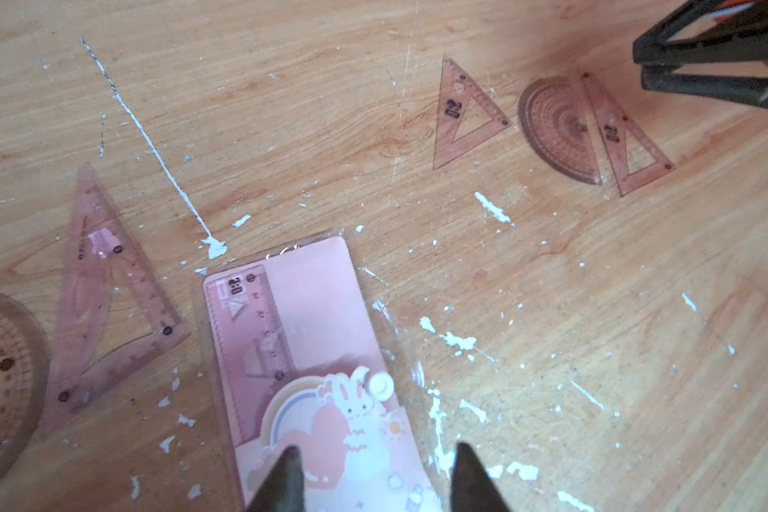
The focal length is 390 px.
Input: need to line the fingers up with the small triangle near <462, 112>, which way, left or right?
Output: Right!
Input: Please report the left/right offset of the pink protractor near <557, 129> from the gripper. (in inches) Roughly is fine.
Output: About 6 inches right, I think.
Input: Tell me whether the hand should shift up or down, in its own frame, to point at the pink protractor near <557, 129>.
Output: For pointing at the pink protractor near <557, 129>, the required vertical shift in the end effector's frame is up.
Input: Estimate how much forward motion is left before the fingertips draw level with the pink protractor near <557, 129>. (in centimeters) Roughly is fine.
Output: 25 centimeters forward.
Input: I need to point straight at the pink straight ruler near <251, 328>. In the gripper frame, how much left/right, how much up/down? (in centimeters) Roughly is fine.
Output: To line the gripper up with the pink straight ruler near <251, 328> in its own frame, it should move 6 centimeters left and 4 centimeters down.
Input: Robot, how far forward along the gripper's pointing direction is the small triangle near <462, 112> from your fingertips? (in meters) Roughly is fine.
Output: 0.24 meters more.
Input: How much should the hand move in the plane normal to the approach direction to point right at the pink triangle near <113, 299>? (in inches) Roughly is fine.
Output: The in-plane displacement from the gripper axis to the pink triangle near <113, 299> amounts to 5 inches left and 1 inch down.
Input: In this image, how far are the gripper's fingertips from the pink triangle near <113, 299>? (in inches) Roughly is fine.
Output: About 7 inches.
